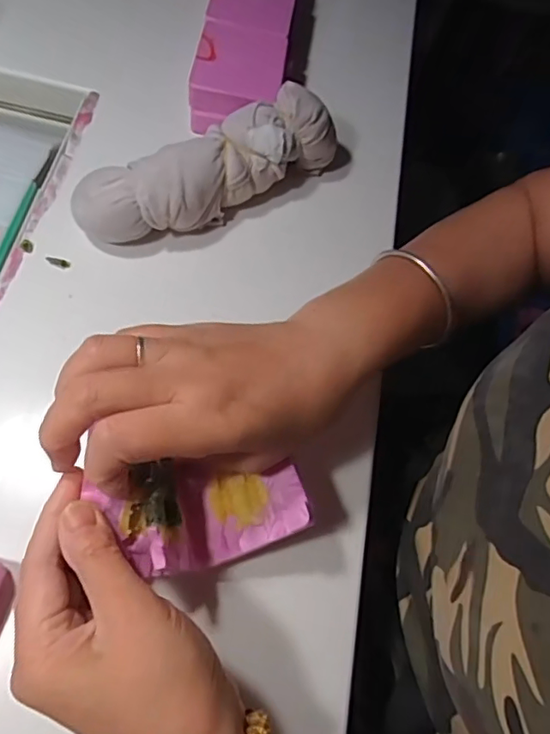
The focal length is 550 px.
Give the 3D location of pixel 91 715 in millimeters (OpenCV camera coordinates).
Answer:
(-69, 132, 208)

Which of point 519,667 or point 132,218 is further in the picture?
point 132,218

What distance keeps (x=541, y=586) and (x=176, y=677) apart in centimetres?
14.8

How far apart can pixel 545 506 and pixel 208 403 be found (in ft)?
0.483

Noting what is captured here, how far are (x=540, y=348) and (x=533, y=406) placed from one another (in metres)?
0.030

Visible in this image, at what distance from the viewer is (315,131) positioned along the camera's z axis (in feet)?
1.293

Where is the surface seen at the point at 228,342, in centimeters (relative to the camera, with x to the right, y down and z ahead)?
(-2.2, -1.2, 26.2)

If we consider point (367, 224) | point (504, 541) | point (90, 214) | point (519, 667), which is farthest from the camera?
point (367, 224)

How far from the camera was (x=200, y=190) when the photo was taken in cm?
35.9

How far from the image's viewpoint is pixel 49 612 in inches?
8.78

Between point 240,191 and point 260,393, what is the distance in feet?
0.651

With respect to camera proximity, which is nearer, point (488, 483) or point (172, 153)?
point (488, 483)

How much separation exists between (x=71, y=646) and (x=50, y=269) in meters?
0.245

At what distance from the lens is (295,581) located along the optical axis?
12.22 inches

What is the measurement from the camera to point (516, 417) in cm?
25.7

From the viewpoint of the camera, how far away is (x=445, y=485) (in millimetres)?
294

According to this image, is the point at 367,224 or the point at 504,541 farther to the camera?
the point at 367,224

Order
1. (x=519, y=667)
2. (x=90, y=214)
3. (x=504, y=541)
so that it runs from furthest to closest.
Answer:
(x=90, y=214)
(x=504, y=541)
(x=519, y=667)

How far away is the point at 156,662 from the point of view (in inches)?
8.36

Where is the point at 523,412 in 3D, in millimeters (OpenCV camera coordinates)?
(116, 21, 254)

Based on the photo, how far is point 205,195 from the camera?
0.364 m

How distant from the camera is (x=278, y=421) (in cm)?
25.5

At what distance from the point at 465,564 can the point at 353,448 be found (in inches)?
4.38
